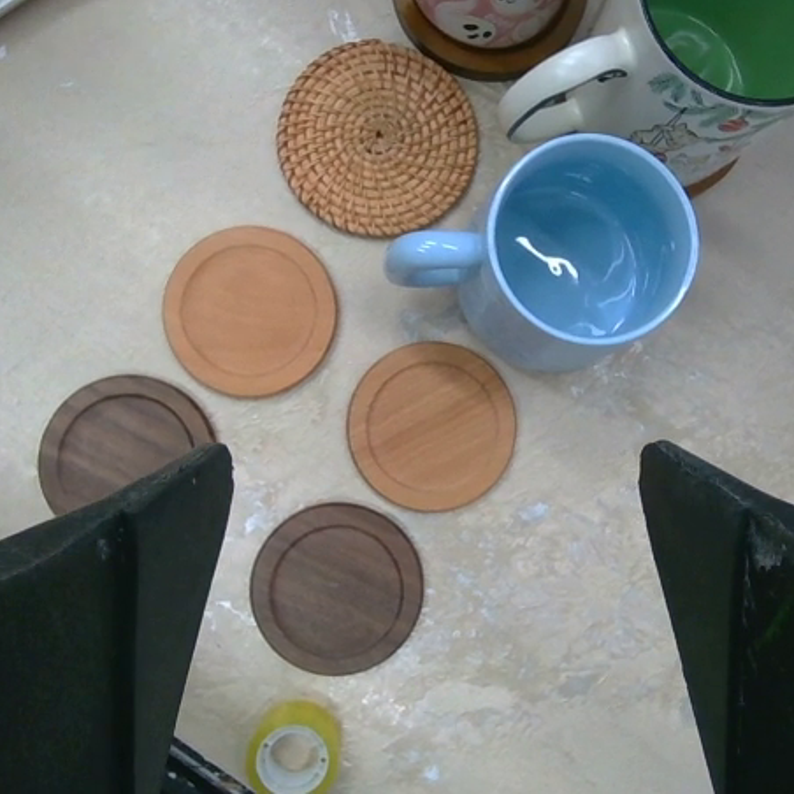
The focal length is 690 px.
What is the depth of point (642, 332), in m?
0.287
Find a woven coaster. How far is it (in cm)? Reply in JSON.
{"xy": [376, 130], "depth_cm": 37.1}
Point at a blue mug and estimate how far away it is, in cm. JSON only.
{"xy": [578, 266], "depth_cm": 37.2}
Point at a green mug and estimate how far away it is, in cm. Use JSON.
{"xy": [715, 43], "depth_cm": 36.4}
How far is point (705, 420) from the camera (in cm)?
38.6
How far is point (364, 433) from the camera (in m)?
0.364
